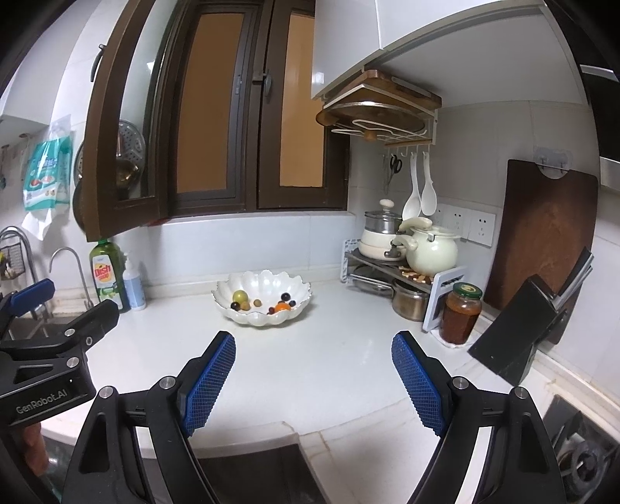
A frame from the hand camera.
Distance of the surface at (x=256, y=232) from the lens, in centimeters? It's 76.9 centimeters away.
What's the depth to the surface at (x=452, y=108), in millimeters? Close to 525 millimeters.
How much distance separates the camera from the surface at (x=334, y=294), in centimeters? Its depth is about 80.1 centimeters.
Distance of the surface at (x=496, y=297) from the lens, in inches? The camera is 19.4 inches from the surface at (x=496, y=297).
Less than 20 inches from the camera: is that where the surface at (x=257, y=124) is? No
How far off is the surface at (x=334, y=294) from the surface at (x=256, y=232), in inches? 13.2 inches
